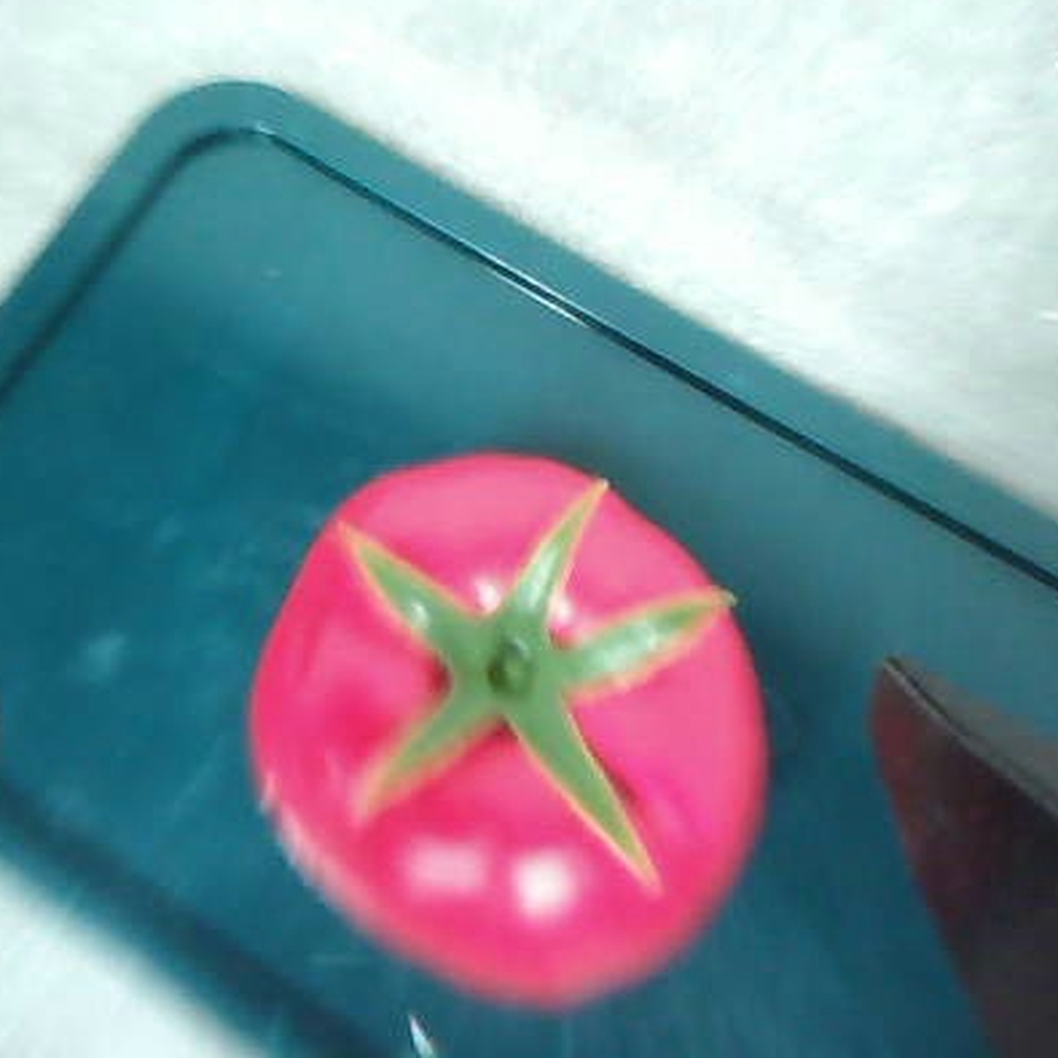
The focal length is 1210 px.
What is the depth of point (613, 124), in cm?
26.4
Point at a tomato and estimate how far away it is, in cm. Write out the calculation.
Position in the image: (508, 747)
Edges: (295, 580), (738, 875)
Span in the image = √((738 − 295)² + (875 − 580)²) = 532 px
Real span ≈ 7.5 cm
Depth = focal length × real span / span in the image = 1210 × 7.5 / 532 = 17.1 cm
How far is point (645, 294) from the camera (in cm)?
24.8
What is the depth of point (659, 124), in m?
0.263
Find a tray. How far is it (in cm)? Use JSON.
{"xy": [234, 339], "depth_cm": 25.1}
